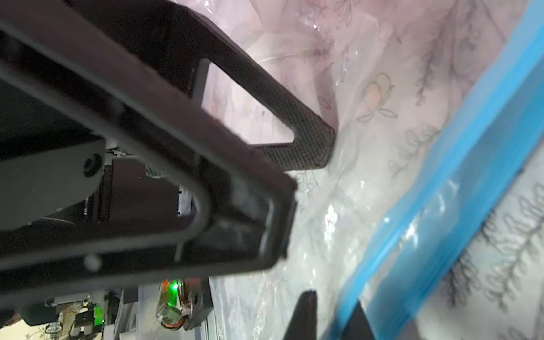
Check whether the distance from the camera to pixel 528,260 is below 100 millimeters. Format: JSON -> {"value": true}
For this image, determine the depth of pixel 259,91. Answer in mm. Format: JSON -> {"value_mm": 127}
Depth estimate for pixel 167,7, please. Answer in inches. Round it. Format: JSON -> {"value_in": 5}
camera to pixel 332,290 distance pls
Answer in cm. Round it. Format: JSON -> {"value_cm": 13}
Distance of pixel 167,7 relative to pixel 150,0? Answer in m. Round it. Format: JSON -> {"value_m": 0.01}
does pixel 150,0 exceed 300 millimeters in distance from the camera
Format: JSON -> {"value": false}
